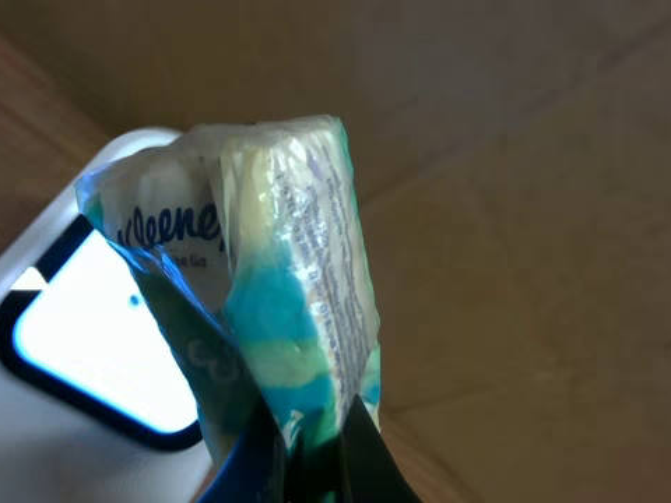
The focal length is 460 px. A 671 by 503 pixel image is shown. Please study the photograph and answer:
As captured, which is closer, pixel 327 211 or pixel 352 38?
pixel 327 211

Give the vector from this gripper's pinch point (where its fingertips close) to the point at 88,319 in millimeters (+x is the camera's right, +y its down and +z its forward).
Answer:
(-66, -16, 29)

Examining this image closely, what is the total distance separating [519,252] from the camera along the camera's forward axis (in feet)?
0.715

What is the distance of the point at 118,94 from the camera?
23.3 centimetres

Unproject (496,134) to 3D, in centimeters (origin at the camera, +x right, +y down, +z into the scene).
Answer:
(6.7, -4.8, 18.9)

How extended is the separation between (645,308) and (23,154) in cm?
29.3

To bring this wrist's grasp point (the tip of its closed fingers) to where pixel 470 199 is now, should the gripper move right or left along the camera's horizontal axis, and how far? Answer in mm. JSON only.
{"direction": "right", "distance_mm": 64}

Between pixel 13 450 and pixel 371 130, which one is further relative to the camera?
pixel 371 130

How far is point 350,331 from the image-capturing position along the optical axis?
0.293 ft

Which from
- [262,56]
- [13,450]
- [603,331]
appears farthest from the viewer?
[603,331]

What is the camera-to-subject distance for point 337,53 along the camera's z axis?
190 mm

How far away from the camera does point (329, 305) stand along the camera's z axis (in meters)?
0.080

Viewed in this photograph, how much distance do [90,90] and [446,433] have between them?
311 millimetres

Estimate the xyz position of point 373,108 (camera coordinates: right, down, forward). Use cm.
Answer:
(1.7, -6.3, 19.9)

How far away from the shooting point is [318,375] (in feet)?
0.248

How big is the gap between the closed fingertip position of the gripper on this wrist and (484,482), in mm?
309

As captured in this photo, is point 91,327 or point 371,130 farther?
point 371,130

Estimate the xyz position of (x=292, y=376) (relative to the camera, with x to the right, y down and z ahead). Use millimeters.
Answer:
(-7, 21, 74)

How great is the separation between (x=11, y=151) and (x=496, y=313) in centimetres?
24.6

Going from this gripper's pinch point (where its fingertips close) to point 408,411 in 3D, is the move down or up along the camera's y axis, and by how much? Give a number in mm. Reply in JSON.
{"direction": "down", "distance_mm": 77}

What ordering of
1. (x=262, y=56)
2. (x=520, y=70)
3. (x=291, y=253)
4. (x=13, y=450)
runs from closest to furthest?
(x=291, y=253) < (x=13, y=450) < (x=520, y=70) < (x=262, y=56)

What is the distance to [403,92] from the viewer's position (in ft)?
0.627

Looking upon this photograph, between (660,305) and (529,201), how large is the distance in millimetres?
79

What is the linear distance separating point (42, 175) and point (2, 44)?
0.071 metres

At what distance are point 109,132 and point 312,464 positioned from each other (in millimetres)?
218

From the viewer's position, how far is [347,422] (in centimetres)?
7.7

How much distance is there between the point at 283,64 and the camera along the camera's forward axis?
0.201 metres
